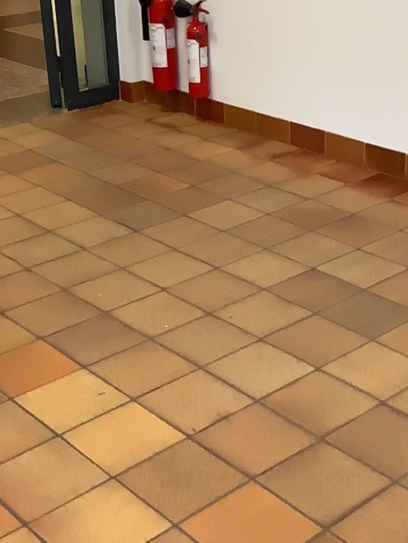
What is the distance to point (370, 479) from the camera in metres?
2.42

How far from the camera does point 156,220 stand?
3983mm

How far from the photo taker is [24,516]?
2.34m

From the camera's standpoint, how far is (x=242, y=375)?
2874 millimetres

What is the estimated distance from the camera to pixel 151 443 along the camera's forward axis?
259 cm

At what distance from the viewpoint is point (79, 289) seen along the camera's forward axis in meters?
3.42

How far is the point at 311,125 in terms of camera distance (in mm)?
4789

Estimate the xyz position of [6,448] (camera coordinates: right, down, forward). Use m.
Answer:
(-0.52, 0.46, 2.58)

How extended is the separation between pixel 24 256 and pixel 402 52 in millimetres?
1860

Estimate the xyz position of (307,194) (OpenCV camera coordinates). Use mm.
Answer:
(449, -341, 4211)

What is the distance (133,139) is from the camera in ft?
16.2

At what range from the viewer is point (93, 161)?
15.3 feet

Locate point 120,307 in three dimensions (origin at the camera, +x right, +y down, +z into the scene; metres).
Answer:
(-0.28, 0.12, 3.29)
